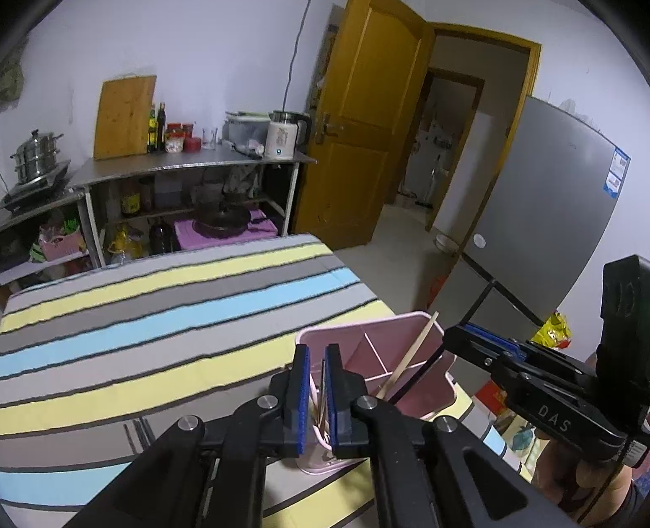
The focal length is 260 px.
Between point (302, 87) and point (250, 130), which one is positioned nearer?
point (250, 130)

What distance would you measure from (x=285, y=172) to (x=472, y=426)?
4.871 feet

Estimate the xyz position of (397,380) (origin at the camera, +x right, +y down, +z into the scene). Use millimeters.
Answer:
(70, 110, 221)

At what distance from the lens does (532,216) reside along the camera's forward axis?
0.717 meters

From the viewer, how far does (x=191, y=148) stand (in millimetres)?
1110

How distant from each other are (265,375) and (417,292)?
1.699m

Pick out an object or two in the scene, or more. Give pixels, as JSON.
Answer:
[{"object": "pale chopstick", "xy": [322, 369]}]

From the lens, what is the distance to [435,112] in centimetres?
296.7

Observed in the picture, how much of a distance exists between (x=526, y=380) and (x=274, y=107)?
1.715m

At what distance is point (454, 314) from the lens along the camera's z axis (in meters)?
1.072

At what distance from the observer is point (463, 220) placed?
2.574 meters

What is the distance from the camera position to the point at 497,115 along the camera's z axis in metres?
1.883

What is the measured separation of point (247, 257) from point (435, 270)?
201.9cm

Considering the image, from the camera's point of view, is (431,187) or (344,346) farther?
(431,187)

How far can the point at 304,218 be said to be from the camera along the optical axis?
5.231 feet

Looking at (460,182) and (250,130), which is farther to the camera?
(460,182)

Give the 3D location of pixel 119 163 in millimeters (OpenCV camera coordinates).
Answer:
(-935, -491, 837)

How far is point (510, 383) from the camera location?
0.098m
